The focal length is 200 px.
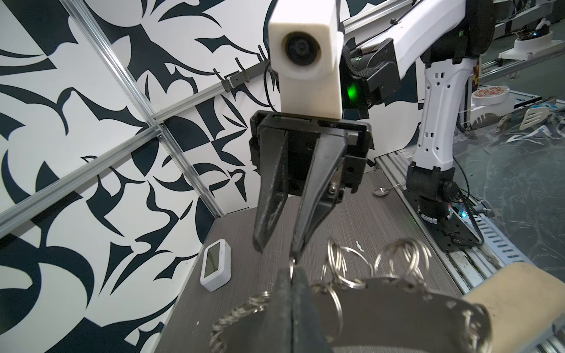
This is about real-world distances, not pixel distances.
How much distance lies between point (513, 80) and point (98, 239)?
5.277 ft

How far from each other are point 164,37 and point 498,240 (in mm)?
992

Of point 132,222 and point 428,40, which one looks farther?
point 132,222

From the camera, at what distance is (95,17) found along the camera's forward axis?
0.60 m

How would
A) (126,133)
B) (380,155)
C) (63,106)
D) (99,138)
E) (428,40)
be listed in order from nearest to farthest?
1. (428,40)
2. (63,106)
3. (99,138)
4. (126,133)
5. (380,155)

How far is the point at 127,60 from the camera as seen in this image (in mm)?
652

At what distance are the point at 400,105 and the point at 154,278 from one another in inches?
36.97

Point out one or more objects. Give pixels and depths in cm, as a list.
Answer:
- white clock (215, 264): 58.8 cm

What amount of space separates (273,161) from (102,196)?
0.63 metres

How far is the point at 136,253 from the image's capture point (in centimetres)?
56.6

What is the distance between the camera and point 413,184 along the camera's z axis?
1.450 ft

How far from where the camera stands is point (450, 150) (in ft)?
1.31

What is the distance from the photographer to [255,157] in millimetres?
188

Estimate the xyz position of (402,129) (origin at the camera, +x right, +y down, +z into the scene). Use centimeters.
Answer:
(40.8, -13.2, 71.8)

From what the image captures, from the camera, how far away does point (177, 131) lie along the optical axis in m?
0.76

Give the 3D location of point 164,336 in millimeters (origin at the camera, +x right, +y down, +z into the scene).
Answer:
(-332, 413, 521)

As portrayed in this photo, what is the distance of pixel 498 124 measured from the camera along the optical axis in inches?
25.75

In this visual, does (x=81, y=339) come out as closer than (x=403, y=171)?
Yes
